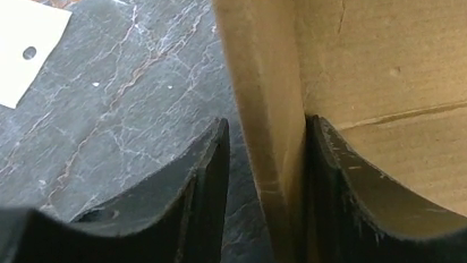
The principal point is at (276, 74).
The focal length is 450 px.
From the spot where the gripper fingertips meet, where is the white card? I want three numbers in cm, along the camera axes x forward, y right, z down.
(3.4, -10.6, -4.1)
